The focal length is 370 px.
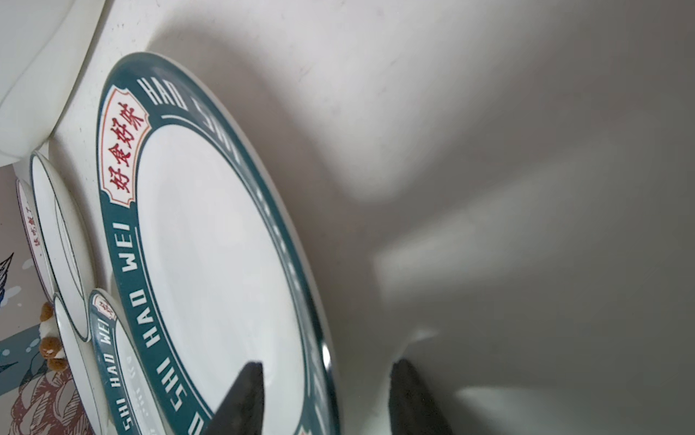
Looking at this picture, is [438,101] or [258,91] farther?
[258,91]

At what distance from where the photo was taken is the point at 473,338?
0.083m

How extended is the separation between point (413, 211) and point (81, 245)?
326mm

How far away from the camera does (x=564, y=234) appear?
64 millimetres

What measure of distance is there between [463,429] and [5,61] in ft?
0.747

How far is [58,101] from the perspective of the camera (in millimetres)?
240

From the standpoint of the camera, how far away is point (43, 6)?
0.439ft

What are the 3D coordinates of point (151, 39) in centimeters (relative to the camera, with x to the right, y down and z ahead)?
(-8.4, -7.1, 14.5)

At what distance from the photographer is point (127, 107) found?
0.465 feet

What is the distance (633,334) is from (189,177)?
136mm

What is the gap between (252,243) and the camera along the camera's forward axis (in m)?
0.122

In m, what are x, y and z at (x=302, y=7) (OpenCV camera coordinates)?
(-0.011, -0.046, 0.081)

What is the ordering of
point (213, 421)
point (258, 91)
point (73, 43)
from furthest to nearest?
point (73, 43) > point (258, 91) > point (213, 421)

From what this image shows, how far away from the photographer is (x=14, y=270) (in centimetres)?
70.2

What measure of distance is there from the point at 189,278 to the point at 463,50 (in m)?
0.152

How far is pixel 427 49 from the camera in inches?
2.59

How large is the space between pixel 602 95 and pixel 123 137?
17.5cm

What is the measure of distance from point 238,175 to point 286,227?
0.033 m

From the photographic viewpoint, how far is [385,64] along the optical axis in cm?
7.2

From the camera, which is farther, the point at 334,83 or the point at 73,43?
the point at 73,43

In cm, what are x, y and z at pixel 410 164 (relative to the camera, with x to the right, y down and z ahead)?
(1.3, -1.1, 7.8)

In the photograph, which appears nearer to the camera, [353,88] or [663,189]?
[663,189]

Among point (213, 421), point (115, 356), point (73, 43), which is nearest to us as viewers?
point (213, 421)
